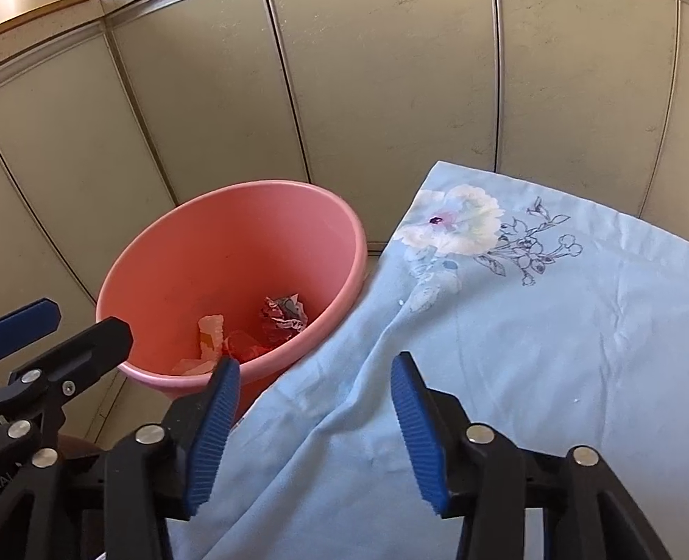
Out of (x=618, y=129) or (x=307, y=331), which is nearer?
(x=307, y=331)

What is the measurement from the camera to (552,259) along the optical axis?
0.782 feet

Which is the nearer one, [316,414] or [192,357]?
[316,414]

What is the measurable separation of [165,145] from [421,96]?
23.47 inches

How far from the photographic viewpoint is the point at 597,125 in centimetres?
57.3

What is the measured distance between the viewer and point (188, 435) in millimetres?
75

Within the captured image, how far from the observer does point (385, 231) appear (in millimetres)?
877

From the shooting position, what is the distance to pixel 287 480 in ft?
0.532

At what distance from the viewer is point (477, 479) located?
2.63 inches

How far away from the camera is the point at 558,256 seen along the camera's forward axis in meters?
0.239

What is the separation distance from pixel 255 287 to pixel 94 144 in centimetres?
54.3

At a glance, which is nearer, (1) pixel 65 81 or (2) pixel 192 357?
(2) pixel 192 357

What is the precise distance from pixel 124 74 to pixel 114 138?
6.19 inches

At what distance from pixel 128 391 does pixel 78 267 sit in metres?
0.315

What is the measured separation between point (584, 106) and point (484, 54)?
0.225 metres

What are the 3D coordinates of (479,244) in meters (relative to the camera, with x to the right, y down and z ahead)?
(0.096, -0.024, 0.253)

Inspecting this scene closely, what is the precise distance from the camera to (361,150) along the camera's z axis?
732 mm

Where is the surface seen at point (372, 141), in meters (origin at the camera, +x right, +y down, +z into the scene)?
(0.059, -0.275, 0.711)

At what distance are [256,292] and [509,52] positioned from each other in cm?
57.8

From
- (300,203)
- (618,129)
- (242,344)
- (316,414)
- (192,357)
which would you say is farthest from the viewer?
(618,129)

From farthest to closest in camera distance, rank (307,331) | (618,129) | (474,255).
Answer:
1. (618,129)
2. (474,255)
3. (307,331)

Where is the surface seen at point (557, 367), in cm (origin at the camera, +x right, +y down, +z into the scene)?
(12.4, 5.1, 18.9)

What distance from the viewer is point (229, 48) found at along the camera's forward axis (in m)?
0.603
